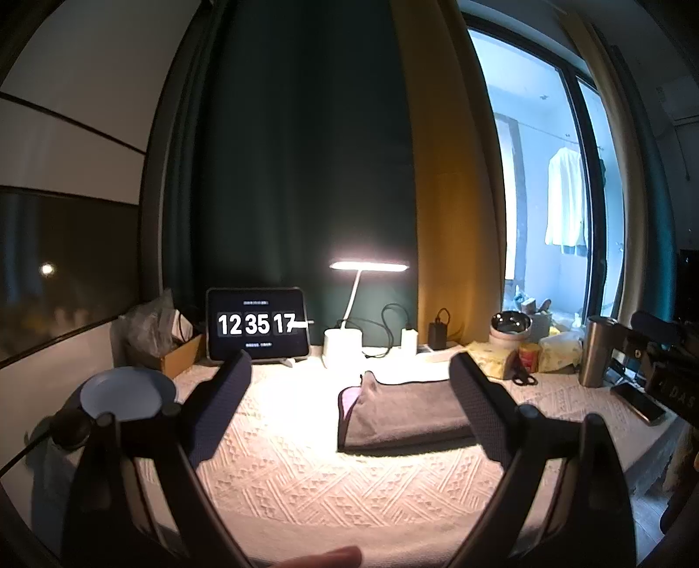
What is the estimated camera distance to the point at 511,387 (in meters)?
0.468

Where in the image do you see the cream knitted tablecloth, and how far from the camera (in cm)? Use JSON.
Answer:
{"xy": [306, 472], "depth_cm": 27.7}

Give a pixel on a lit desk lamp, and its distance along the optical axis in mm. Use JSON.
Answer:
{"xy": [345, 345], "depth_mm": 641}

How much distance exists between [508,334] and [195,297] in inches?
33.09

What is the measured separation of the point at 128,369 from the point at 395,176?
2.527ft

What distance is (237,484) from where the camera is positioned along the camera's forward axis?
0.768 ft

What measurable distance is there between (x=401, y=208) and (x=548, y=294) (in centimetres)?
237.4

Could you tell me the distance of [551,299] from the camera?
2091 millimetres

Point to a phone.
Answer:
(640, 404)

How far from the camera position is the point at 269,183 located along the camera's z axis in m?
0.643

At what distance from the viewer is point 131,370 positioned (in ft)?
1.287

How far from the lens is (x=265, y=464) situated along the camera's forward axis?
0.922ft

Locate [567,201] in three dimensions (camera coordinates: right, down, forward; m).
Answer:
(1.695, -0.620, 1.461)

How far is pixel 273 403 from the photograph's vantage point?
0.437 m

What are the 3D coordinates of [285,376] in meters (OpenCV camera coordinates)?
(-0.133, 0.206, 0.549)

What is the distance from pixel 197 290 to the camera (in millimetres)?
668

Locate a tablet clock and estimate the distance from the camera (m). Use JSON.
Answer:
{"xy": [257, 324], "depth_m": 0.616}

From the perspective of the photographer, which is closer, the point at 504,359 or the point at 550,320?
the point at 504,359

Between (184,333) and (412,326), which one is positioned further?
(412,326)

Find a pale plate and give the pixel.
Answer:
(125, 391)

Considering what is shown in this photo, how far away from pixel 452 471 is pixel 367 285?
49.0cm

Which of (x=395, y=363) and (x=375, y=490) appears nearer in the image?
(x=375, y=490)

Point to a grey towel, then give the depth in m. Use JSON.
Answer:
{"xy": [402, 411], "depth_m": 0.416}
